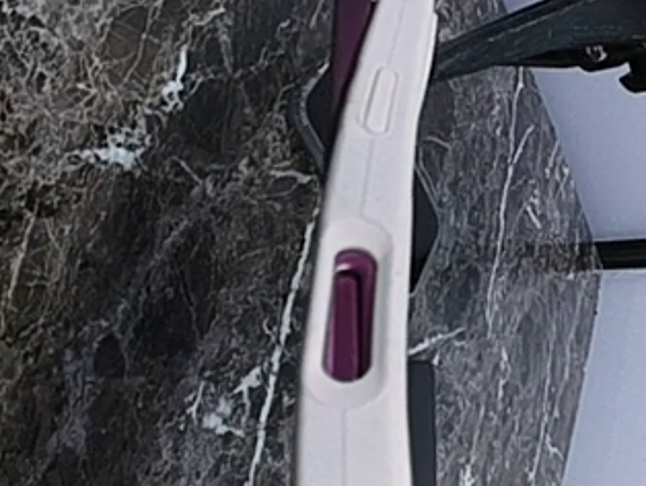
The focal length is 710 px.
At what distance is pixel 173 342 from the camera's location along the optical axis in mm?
288

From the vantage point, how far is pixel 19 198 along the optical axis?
0.231 meters

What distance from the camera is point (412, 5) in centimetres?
13.1

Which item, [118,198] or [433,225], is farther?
[433,225]

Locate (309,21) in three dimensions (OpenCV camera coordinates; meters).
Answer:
(-0.008, -0.121, 0.375)

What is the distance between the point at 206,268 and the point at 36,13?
0.427 ft

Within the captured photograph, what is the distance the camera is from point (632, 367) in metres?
0.790

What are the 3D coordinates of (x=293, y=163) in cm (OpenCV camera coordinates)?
(-1.5, -4.0, 35.8)

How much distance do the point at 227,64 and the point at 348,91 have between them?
22.5 cm

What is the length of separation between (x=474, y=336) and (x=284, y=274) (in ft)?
0.763

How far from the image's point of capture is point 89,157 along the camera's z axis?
0.840 ft

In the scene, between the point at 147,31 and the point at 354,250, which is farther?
the point at 147,31

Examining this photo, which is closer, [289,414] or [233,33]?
[233,33]

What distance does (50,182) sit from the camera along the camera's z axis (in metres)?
0.242

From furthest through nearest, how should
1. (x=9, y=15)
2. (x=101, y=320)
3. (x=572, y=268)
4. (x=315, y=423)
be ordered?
1. (x=572, y=268)
2. (x=101, y=320)
3. (x=9, y=15)
4. (x=315, y=423)

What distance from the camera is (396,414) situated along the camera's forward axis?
0.070 meters

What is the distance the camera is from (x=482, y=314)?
0.542m

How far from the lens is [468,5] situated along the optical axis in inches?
21.81

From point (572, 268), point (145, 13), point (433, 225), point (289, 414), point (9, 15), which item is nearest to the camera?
point (9, 15)

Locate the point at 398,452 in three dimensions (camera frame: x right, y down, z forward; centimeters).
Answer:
(0.7, 2.0, 6.7)

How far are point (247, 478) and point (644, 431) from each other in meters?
0.586

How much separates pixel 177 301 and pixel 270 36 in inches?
5.67
